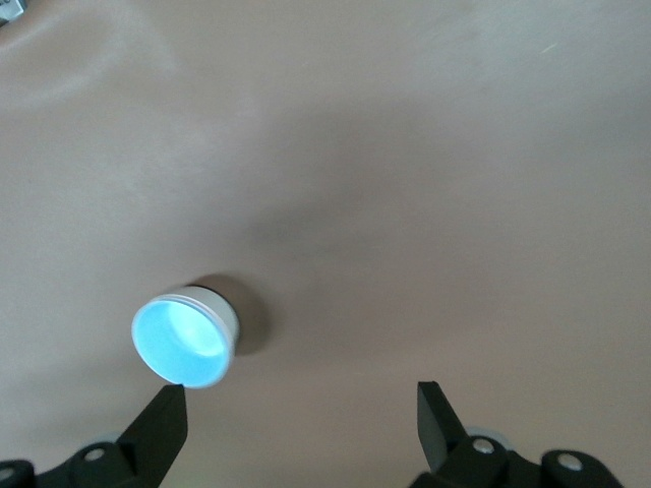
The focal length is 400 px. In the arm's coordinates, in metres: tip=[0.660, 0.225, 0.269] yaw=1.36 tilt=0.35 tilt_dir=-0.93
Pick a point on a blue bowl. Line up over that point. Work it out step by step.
Blue bowl: at (181, 345)
Going straight down, the gripper lands at: (376, 205)
Gap right in the picture ≈ -0.242 m
Gap up in the picture ≈ -0.189 m
Picture right, in the arm's axes = (cos(yaw), sin(yaw)) = (cos(1.36), sin(1.36)) = (0.209, 0.978)
Picture up, in the arm's axes = (-sin(yaw), cos(yaw)) = (-0.978, 0.209)
Move = gap right · picture right + gap up · picture up = -0.242 · (0.209, 0.978) + (-0.189) · (-0.978, 0.209) = (0.134, -0.276) m
Target = tip + move = (0.660, 0.225) + (0.134, -0.276) = (0.794, -0.051) m
Distance to move = √(0.134² + (-0.276)²) = 0.307 m
Already lined up (within 0.02 m)? 0.307 ≥ 0.02, so no
